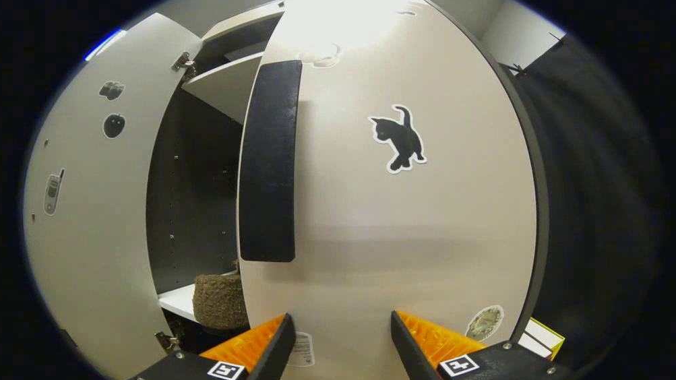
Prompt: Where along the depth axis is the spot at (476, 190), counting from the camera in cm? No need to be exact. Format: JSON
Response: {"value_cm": 14}

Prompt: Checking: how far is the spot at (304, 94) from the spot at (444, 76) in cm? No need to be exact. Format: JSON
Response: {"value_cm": 13}

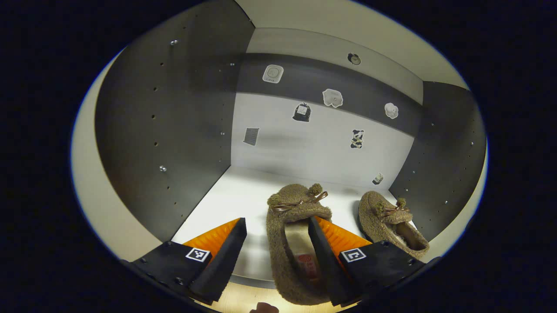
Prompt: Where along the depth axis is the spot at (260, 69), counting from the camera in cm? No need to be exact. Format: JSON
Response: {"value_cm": 26}

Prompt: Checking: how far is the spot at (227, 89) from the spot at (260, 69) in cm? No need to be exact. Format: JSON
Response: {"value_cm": 10}

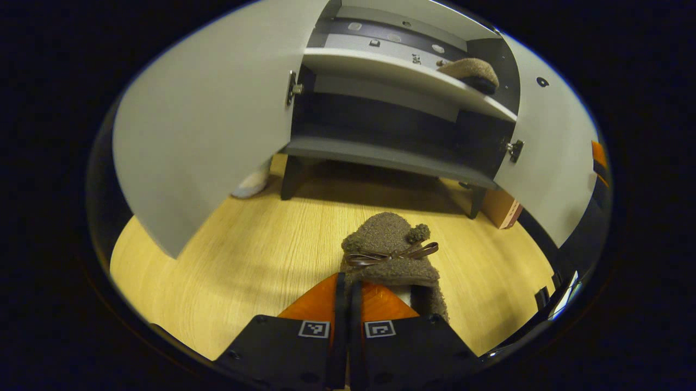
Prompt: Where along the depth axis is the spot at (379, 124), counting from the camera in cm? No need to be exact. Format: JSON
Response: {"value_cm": 51}

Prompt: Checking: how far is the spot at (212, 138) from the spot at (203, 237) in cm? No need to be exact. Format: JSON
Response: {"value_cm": 23}

